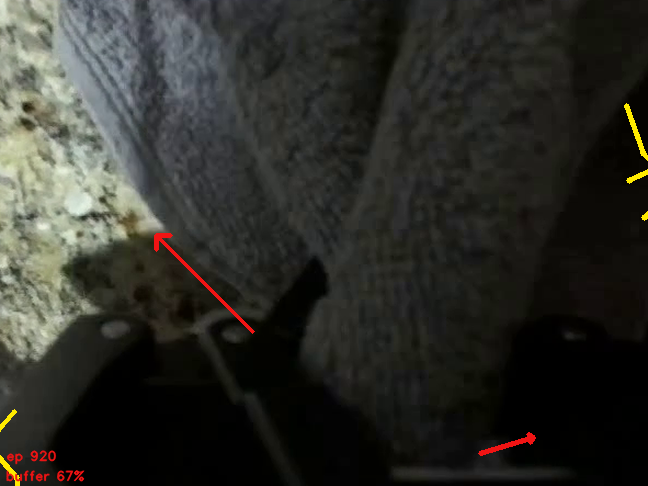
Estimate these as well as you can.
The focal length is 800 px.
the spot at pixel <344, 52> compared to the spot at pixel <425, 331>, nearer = the spot at pixel <425, 331>
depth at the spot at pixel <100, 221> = 26.1 cm
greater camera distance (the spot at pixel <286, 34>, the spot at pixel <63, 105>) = the spot at pixel <63, 105>
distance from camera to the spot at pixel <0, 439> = 9.7 cm
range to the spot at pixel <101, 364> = 11.4 cm
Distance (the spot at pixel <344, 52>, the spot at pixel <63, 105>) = 10.8 cm
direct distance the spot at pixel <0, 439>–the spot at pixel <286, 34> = 10.8 cm
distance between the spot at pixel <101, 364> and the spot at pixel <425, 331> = 4.9 cm
